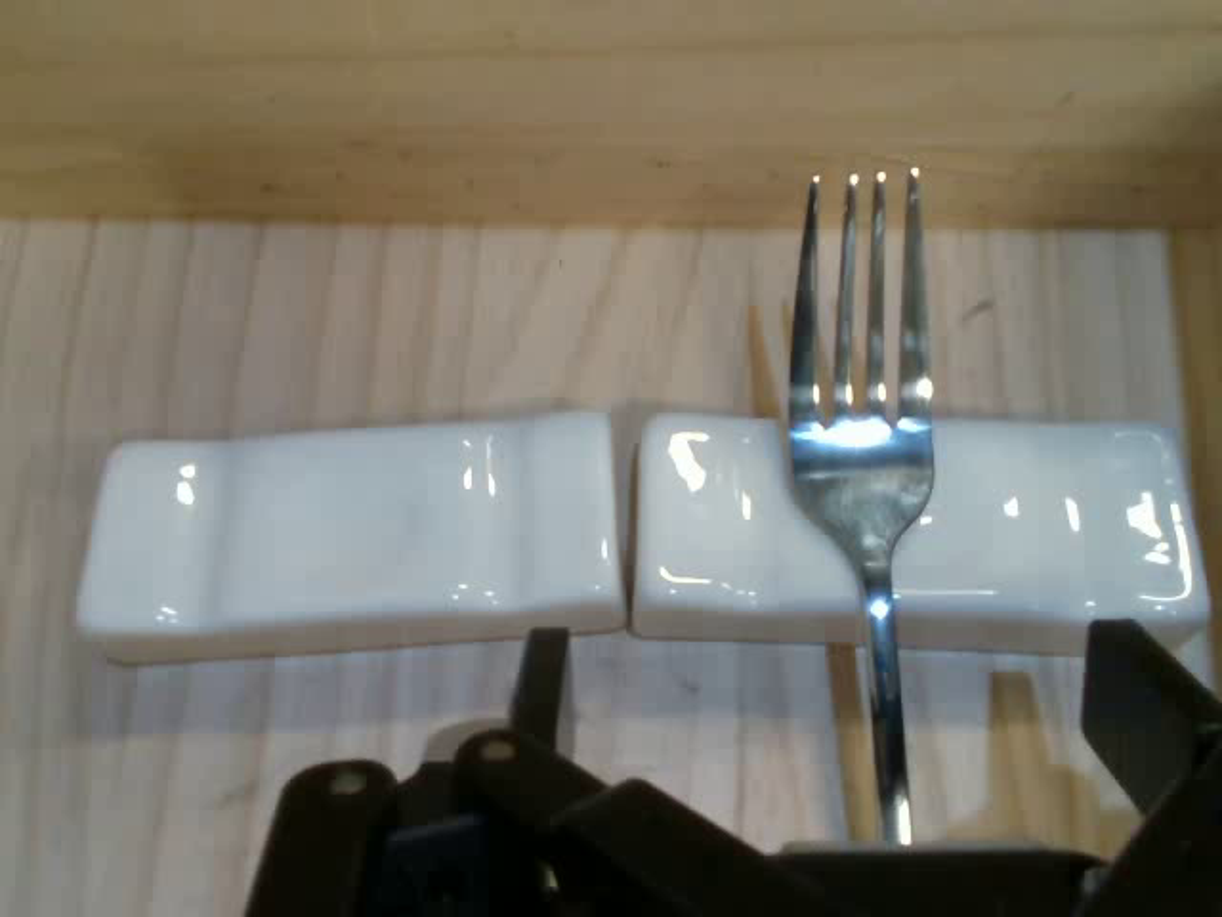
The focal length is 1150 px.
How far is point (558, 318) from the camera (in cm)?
25.7
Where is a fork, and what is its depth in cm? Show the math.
Position in the image: (865, 461)
Edges: (800, 507), (925, 507)
Size in pixels = 925 - 800 = 125 px
Real size: about 2.3 cm
Depth = focal length * real size / size in pixels = 1150 * 2.3 / 125 = 21.2 cm
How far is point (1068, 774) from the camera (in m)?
0.221
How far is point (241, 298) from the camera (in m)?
0.264
